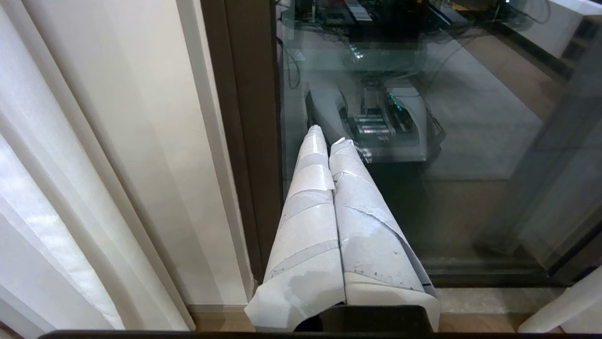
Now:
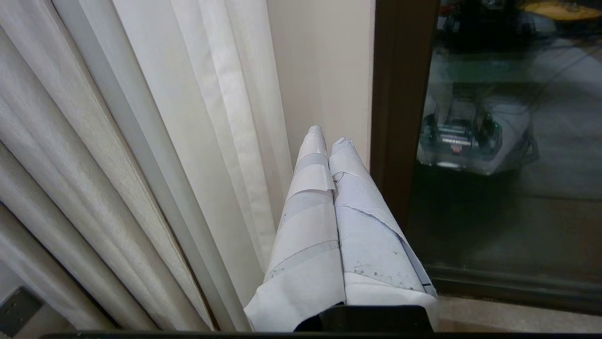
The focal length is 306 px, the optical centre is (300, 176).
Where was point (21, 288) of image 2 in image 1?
out of view
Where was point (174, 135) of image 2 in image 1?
out of view
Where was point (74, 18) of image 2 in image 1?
out of view
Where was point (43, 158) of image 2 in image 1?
out of view
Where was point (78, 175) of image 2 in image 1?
out of view
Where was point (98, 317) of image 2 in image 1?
out of view
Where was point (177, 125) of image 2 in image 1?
out of view
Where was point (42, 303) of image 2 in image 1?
out of view
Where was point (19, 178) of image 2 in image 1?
out of view
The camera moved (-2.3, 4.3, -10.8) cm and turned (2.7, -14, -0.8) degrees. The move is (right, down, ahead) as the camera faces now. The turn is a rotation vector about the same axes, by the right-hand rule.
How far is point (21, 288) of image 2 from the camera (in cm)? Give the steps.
Same point in image 1: out of view, so can't triangulate
Depth: about 73.7 cm
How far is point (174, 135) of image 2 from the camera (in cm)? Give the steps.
Same point in image 1: out of view, so can't triangulate
Depth: about 42.1 cm
